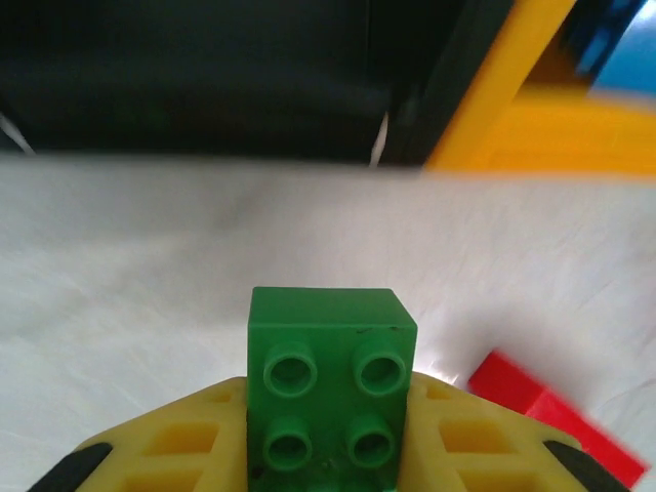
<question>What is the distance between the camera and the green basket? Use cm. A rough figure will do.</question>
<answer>This image doesn't seem to have a green basket in it.</answer>
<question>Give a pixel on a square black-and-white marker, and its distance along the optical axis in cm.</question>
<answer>I don't see any square black-and-white marker in this image.</answer>
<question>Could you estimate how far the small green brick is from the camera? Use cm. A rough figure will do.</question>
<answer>8 cm</answer>
